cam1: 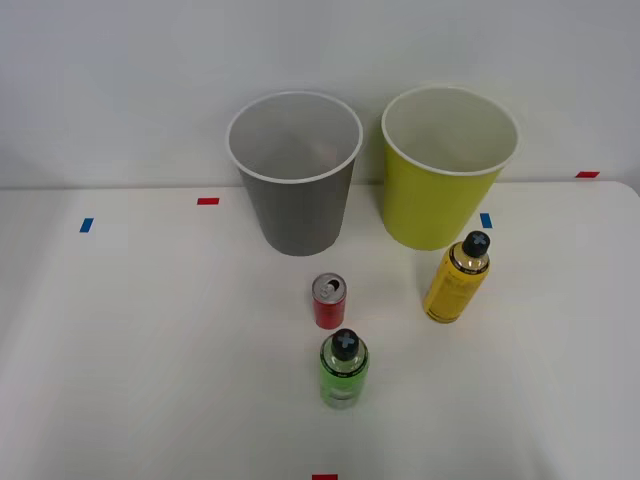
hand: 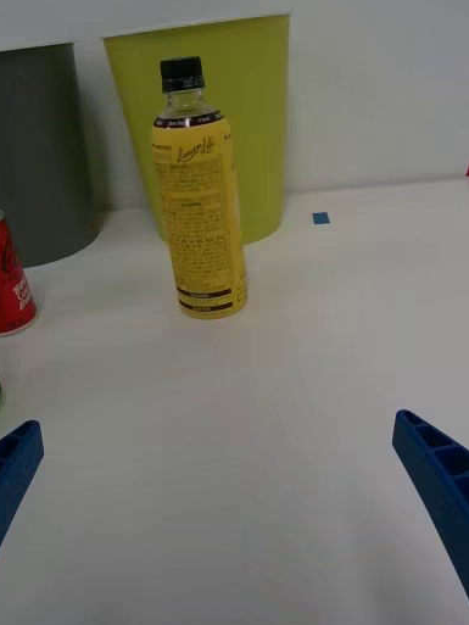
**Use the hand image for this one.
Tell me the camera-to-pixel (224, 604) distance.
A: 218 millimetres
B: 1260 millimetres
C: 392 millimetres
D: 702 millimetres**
A

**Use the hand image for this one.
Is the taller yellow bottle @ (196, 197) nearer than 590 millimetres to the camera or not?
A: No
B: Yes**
B

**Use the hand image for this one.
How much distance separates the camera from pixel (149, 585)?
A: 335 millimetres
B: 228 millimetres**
B

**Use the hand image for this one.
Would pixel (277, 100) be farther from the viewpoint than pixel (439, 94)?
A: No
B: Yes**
A

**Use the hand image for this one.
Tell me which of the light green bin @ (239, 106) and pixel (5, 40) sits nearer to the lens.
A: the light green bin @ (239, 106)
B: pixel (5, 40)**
A

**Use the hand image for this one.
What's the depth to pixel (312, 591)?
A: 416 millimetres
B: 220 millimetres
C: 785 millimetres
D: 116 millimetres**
B

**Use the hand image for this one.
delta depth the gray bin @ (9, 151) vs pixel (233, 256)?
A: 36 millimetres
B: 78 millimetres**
B

